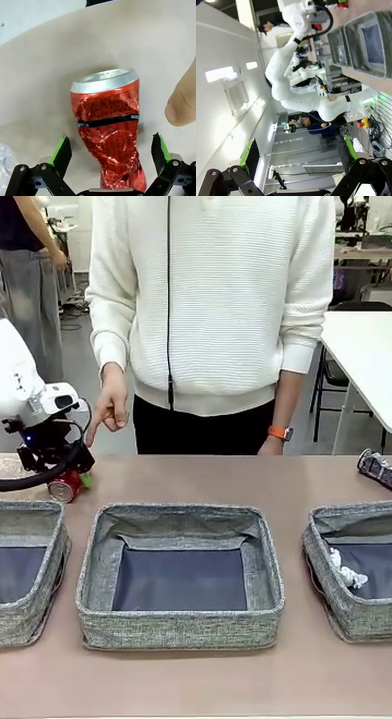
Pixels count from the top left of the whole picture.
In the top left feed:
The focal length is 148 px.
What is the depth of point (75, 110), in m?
0.10
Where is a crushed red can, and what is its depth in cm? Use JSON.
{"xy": [107, 110], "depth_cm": 10.0}
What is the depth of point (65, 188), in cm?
7.4
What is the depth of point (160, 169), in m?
0.10
